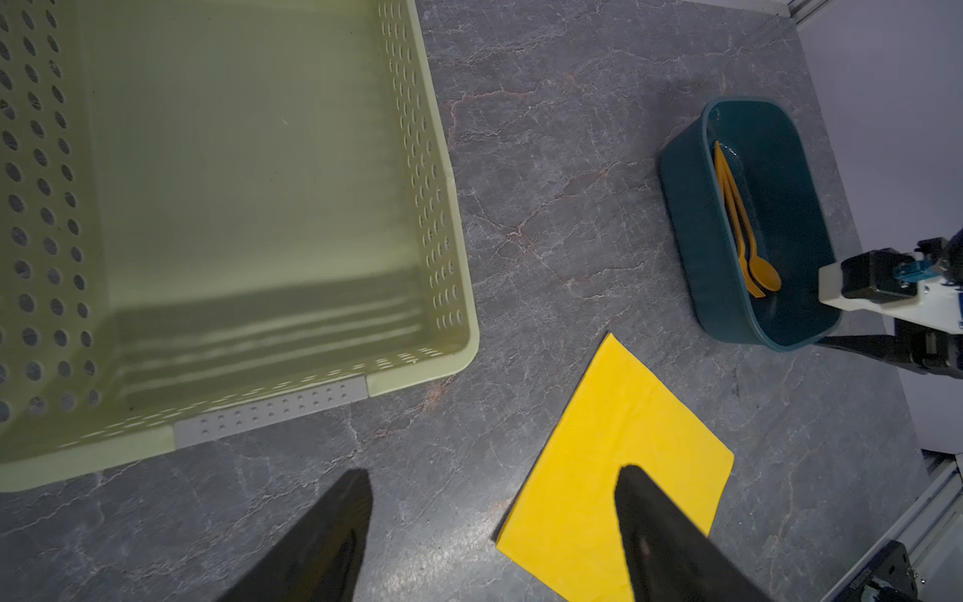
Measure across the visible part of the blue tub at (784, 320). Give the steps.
Real span ≈ 16.9 cm
Opposite edges: (678, 245), (820, 207)
Span in pixels = √((820 − 678)² + (245 − 207)²) = 147 px
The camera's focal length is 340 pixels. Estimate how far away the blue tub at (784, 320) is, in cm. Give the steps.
Distance = focal length × real span ÷ span in pixels = 340 × 16.9 ÷ 147 = 39.1 cm
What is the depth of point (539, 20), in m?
0.357
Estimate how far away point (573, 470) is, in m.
0.298
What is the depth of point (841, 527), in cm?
41.9
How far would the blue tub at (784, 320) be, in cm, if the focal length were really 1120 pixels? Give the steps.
Distance = focal length × real span ÷ span in pixels = 1120 × 16.9 ÷ 147 = 128.8 cm
